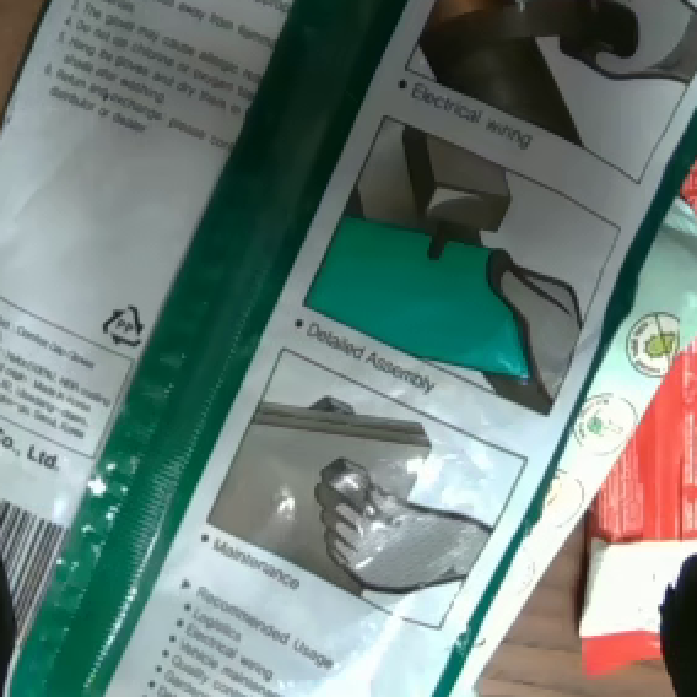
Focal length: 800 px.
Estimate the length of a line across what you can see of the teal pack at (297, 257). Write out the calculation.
Real size ≈ 12.9 cm
Edge pixels: (3, 117), (584, 394)
Apparent size = √((584 − 3)² + (394 − 117)²) = 644 px
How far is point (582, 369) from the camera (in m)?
0.15
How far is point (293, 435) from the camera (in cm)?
15.3
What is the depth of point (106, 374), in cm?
15.7
